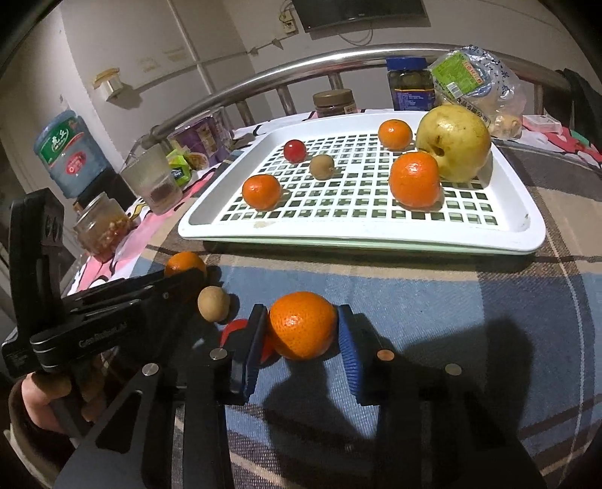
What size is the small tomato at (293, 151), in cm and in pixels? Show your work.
True span: about 2.9 cm
Endpoints: (283, 155), (306, 147)
Span in the image = sqrt((306 - 283)^2 + (155 - 147)^2) = 24 px
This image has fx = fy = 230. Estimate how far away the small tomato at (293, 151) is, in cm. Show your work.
Depth = focal length * true span / span in the image = 230 * 2.9 / 24 = 27.8 cm
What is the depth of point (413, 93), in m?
0.24
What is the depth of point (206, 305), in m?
0.15
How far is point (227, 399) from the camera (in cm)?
6.4
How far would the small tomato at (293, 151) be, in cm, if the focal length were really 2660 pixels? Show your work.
Depth = focal length * true span / span in the image = 2660 * 2.9 / 24 = 321.4 cm
